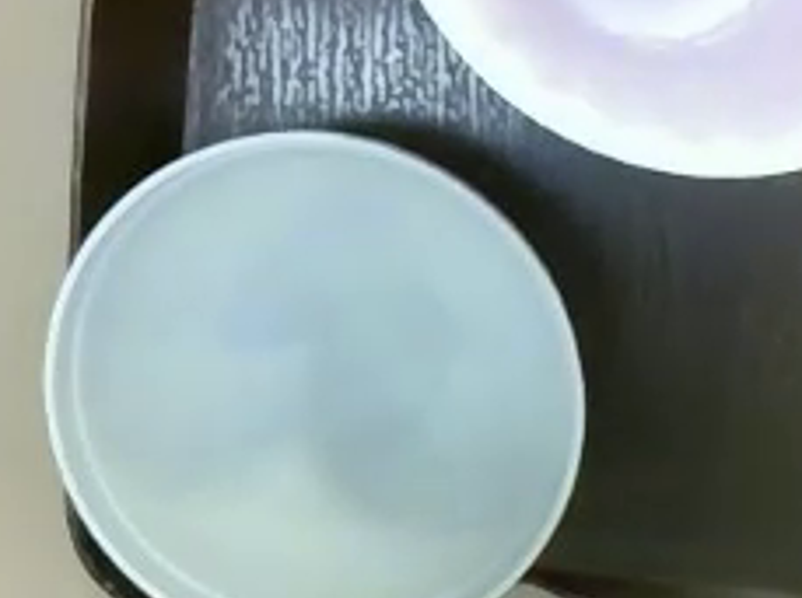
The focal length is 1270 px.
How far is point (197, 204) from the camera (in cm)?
26.3
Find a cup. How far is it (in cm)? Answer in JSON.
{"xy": [313, 389], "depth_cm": 31.2}
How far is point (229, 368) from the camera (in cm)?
29.8
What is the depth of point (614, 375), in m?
0.307
